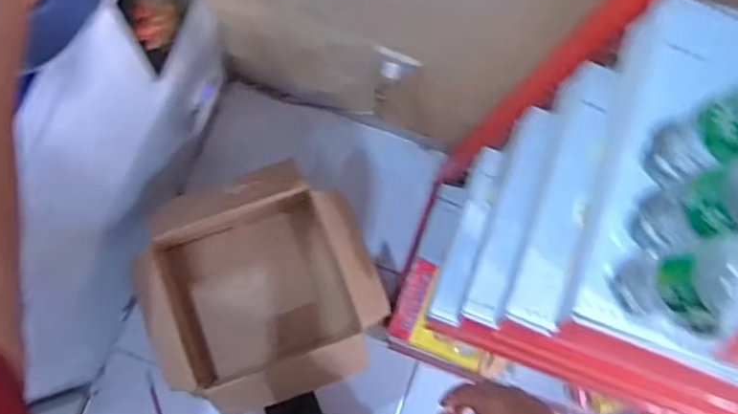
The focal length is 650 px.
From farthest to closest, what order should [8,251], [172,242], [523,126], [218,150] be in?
1. [218,150]
2. [172,242]
3. [523,126]
4. [8,251]

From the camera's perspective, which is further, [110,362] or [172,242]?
[110,362]

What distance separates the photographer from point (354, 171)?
1.680 meters

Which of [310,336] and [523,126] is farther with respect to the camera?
[310,336]

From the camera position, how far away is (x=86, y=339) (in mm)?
1291

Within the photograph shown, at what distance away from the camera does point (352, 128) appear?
65.04 inches

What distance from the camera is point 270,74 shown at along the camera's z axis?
1.563 m

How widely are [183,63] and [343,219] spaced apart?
1.366 feet

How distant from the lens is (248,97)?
1602 millimetres

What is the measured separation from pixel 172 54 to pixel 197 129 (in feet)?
1.256

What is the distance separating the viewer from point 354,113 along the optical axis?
1613 mm

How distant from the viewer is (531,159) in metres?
0.912

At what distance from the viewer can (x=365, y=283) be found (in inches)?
46.76

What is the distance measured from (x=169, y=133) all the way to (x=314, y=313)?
1.538ft

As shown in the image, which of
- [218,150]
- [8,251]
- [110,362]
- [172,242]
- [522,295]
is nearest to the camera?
[8,251]

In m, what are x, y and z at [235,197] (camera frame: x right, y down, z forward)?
(-0.248, -0.017, 1.216)

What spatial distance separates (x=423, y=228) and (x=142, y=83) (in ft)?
2.494

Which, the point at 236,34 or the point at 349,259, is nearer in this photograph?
the point at 349,259

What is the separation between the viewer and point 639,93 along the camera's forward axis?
641 mm

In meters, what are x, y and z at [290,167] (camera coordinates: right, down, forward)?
(-0.151, -0.075, 1.260)

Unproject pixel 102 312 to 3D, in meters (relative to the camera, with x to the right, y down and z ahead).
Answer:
(-0.547, 0.217, 1.328)

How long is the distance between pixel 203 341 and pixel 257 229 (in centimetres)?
23.3

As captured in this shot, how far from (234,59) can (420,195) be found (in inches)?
21.99
